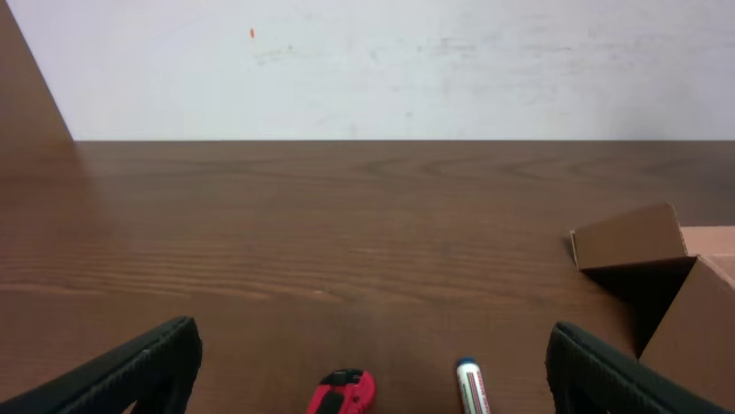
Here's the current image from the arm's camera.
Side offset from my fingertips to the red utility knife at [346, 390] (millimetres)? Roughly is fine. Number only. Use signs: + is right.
-16
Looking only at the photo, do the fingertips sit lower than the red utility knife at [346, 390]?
no
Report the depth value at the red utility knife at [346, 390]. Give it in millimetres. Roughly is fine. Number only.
244
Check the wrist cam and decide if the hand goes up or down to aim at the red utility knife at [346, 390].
down
